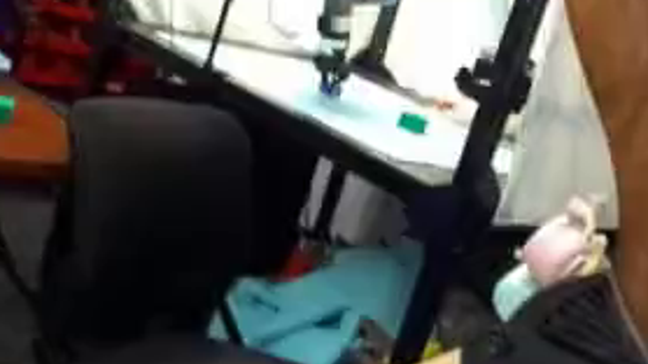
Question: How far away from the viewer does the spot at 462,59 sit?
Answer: 2.579m, roughly.

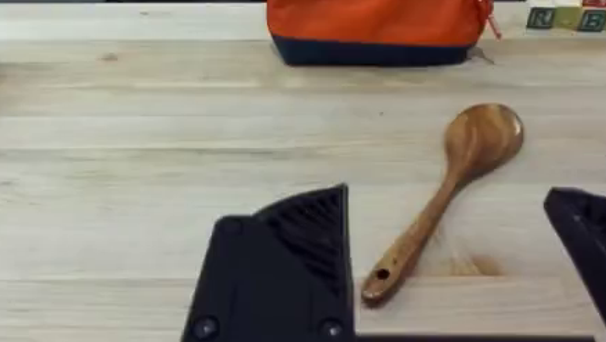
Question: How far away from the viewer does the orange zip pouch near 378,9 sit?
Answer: 0.515m, roughly.

